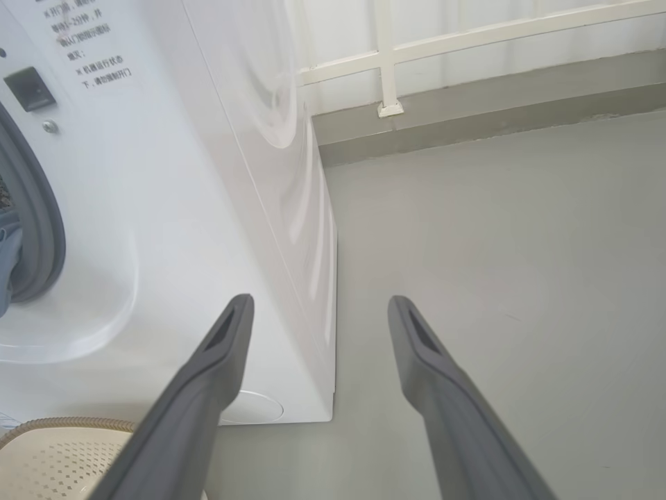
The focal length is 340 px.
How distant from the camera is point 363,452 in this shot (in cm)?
41.4

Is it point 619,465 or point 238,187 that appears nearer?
point 238,187

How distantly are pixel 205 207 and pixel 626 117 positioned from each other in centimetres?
99.2

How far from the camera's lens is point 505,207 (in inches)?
26.60

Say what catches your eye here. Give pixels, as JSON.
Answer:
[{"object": "grey ring", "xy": [34, 209]}]

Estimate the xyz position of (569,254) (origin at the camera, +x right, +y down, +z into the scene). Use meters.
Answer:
(0.385, 0.008, 0.565)

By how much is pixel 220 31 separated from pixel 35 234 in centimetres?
20.8

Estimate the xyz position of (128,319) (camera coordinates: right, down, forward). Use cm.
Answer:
(-18.2, 6.3, 28.8)

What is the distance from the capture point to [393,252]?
0.660m

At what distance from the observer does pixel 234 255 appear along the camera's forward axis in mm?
232

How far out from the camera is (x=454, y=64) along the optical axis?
912 mm

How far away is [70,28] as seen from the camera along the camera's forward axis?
0.141 meters

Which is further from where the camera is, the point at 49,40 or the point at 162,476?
the point at 49,40

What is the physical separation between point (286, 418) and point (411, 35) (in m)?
0.864

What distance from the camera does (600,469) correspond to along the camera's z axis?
1.166ft

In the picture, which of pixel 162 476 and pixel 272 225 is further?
pixel 272 225

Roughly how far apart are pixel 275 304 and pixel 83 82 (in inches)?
7.41

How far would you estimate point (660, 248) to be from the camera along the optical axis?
533 millimetres
